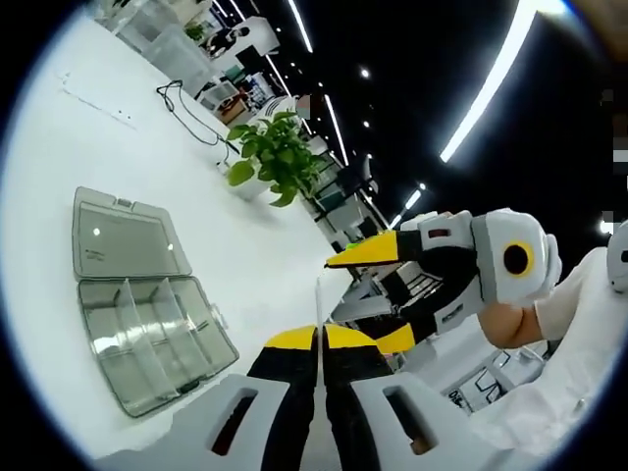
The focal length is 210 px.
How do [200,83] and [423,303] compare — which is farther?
[200,83]

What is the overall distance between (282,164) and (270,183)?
0.10 metres

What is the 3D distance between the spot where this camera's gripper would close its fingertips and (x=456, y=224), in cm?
13.0

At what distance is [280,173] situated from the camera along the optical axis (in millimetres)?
615

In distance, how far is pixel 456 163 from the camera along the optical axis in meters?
2.74

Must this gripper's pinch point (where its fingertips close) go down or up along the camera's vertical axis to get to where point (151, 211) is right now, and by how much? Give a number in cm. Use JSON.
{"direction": "up", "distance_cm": 9.1}

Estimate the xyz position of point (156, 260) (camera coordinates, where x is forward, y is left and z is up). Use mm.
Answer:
(194, 197, -32)

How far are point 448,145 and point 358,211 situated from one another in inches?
146.52

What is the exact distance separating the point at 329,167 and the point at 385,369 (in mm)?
5737

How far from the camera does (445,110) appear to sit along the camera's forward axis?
2197mm

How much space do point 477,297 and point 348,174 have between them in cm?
211.0

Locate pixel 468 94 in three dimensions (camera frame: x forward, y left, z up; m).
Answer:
(1.637, -1.916, 1.779)

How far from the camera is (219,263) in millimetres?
353

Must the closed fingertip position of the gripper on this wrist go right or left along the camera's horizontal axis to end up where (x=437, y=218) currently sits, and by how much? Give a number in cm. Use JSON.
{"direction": "right", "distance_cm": 8.7}

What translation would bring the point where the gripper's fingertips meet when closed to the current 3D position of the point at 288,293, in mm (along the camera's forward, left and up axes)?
(416, 82, -101)

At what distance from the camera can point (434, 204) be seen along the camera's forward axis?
409.5 centimetres

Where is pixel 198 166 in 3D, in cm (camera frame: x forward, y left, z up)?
(48.7, 33.5, 19.0)

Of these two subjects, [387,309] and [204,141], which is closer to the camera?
[204,141]

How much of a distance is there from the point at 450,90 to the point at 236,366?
129.45 inches

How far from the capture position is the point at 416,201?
15.296ft

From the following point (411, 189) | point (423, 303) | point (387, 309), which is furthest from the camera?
point (411, 189)

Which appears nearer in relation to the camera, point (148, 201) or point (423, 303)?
point (423, 303)

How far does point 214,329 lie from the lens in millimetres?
205

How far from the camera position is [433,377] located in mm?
1465

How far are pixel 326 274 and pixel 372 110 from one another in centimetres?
406.7

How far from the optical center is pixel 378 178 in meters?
5.44

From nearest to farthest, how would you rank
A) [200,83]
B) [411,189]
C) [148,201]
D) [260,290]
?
1. [148,201]
2. [260,290]
3. [200,83]
4. [411,189]
